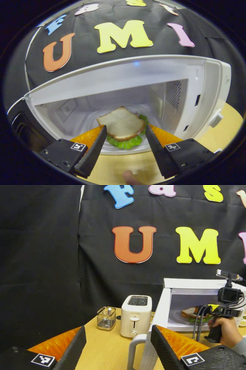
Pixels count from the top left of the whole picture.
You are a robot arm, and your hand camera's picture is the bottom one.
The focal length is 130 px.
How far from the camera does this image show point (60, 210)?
772mm

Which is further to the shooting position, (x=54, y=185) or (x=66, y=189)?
(x=66, y=189)

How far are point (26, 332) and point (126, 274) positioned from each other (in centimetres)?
87.5

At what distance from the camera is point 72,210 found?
2.821ft

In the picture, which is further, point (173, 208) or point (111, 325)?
point (173, 208)

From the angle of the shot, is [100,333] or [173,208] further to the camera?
[173,208]

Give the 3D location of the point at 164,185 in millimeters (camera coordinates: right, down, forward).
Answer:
(362, -876, 819)

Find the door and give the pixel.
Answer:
(145, 363)

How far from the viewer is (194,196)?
2.541 ft

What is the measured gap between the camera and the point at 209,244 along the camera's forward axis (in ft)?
2.61

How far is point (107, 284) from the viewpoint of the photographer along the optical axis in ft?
3.22

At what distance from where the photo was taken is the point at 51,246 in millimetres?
777

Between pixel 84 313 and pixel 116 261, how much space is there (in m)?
0.55

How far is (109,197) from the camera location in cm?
92.9

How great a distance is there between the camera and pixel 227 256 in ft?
2.46

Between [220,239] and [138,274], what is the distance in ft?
2.34

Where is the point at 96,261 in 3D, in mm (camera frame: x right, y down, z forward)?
(-197, -134, 965)

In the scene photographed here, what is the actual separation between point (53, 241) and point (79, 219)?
34.1 centimetres
